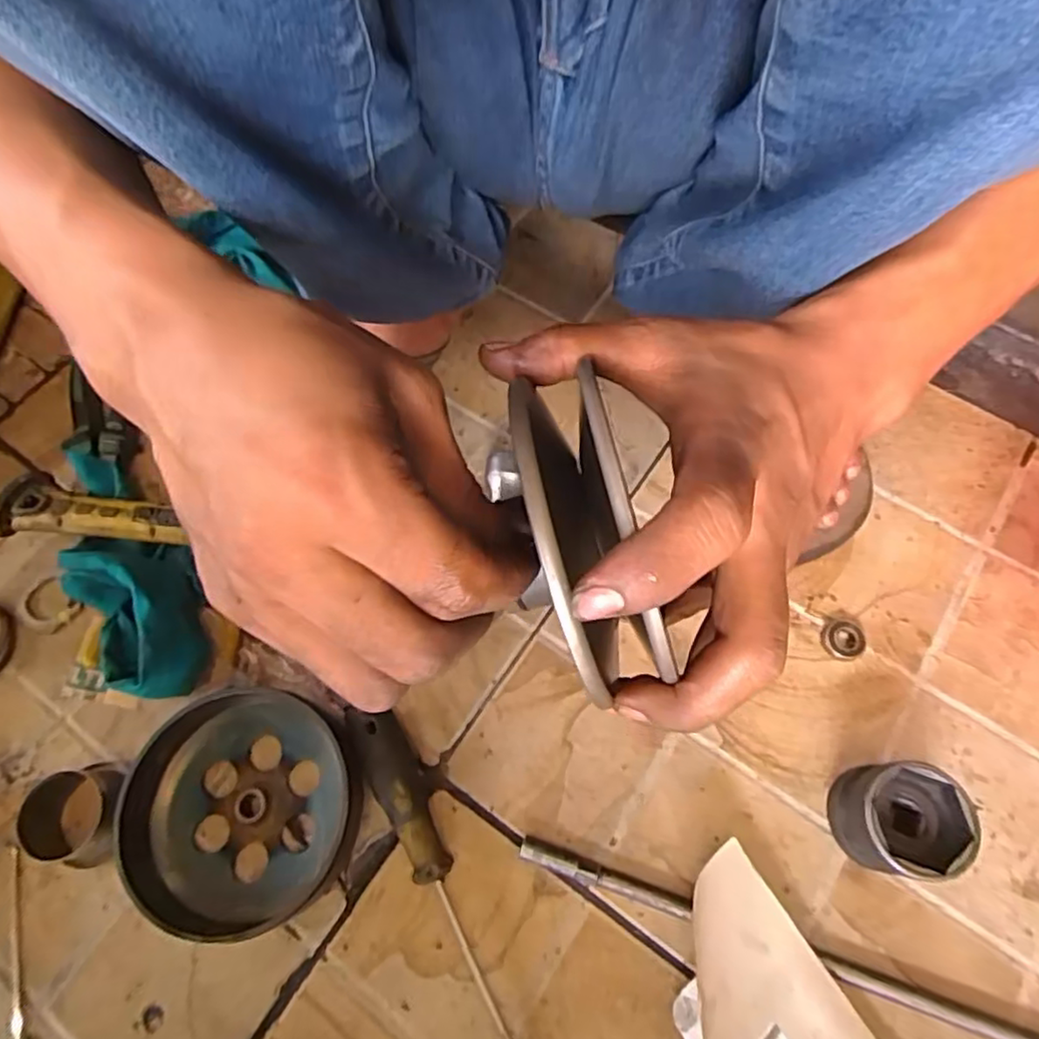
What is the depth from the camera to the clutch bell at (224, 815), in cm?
35.6
